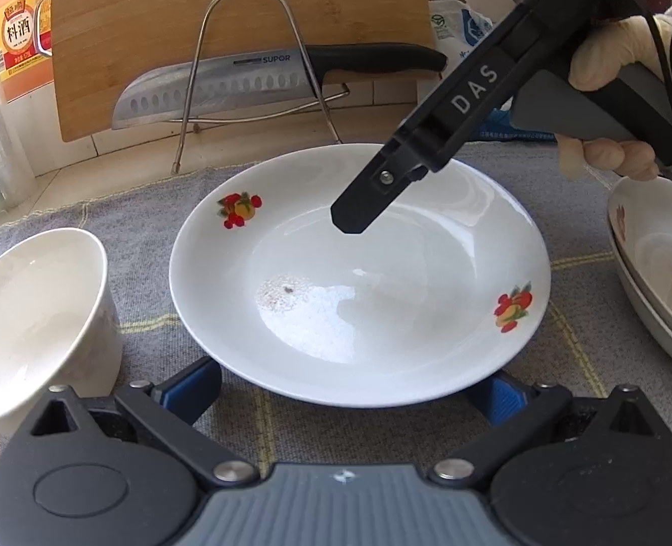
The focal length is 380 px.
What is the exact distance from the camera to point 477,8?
33.2 centimetres

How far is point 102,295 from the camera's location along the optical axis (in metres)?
0.124

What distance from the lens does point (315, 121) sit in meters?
0.362

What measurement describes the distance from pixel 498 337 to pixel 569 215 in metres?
0.156

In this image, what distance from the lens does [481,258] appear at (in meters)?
0.189

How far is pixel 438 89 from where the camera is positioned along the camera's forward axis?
0.106 meters

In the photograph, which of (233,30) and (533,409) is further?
(233,30)

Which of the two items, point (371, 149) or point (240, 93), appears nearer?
point (371, 149)

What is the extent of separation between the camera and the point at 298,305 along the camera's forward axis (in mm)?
181

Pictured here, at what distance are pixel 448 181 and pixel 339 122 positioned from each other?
184 millimetres

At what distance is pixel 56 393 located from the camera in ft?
0.261

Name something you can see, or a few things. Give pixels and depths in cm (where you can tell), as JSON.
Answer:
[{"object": "cutting board", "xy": [238, 9], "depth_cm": 25.2}, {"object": "Supor knife", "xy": [248, 84], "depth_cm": 28.1}, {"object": "bowl", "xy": [21, 321]}, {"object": "fruit-print plate", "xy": [358, 276], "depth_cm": 19.6}]

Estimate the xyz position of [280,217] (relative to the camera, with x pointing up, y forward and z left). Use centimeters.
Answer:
(3.4, 22.7, 3.4)

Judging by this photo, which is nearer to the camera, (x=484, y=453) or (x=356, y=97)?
(x=484, y=453)

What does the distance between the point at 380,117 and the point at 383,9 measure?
0.385ft

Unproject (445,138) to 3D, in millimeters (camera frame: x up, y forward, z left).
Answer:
(43, 111, -35)

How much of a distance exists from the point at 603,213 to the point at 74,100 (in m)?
0.457

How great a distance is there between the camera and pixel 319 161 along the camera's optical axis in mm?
238
